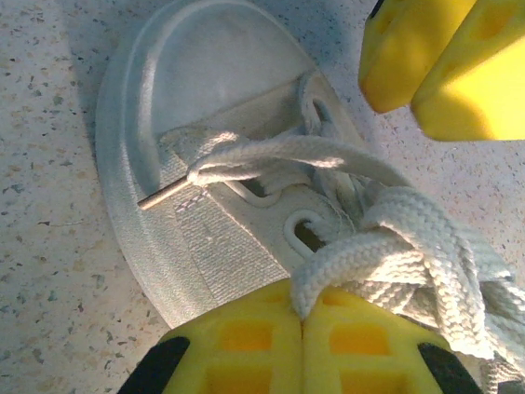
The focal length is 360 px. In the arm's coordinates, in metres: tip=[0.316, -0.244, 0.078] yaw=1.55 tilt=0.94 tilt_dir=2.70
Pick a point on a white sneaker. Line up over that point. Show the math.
White sneaker: pixel (218, 114)
Where the gripper would land: (224, 303)
Error right in the image ≈ -0.022 m
Error up in the image ≈ 0.057 m
Image right, in the arm's axes = (cos(yaw), sin(yaw)) = (cos(1.55), sin(1.55)) = (0.021, 1.000)
Image up, in the arm's axes = (-sin(yaw), cos(yaw)) = (-1.000, 0.021)
Move = error right × image right + error up × image up = -0.022 × (0.021, 1.000) + 0.057 × (-1.000, 0.021) = (-0.057, -0.021) m
Goal = tip + move = (0.316, -0.244) + (-0.057, -0.021) = (0.259, -0.265) m
Length of the move = √((-0.057)² + (-0.021)²) = 0.061 m
Lined up before moving (within 0.02 m)? 0.061 ≥ 0.02, so no
